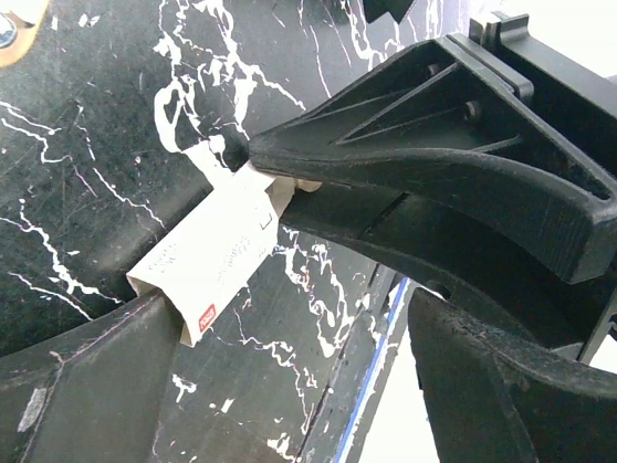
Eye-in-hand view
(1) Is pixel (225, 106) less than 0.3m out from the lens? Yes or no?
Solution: yes
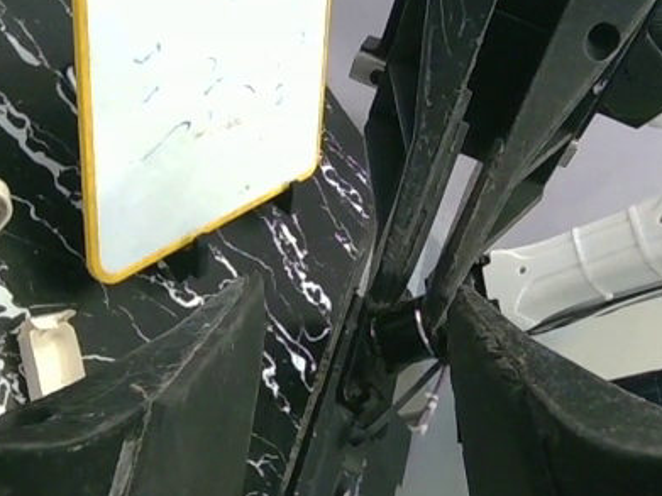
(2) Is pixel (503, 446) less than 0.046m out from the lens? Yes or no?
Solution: no
